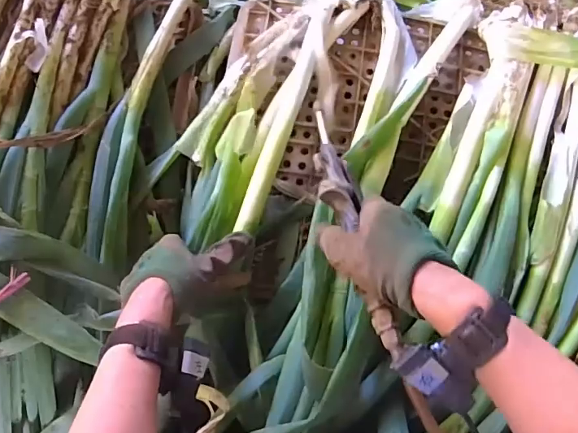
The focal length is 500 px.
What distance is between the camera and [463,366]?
1.145ft

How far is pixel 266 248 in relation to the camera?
578 millimetres

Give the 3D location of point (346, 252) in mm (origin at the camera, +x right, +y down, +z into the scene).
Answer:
(47, 29, 408)

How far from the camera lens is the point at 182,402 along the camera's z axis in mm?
420

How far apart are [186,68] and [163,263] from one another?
29.2 cm

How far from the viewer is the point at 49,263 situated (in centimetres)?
50.3

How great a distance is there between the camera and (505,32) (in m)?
0.567

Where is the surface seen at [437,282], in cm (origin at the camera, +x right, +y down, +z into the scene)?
(11.3, 4.8, 36.9)

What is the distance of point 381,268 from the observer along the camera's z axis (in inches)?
15.14

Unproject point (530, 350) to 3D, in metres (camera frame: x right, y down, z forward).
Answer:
(0.177, 0.092, 0.324)

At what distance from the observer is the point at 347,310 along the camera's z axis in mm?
512

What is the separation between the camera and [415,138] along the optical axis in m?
0.606

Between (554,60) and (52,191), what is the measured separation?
65.1cm

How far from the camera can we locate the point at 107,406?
33.4cm
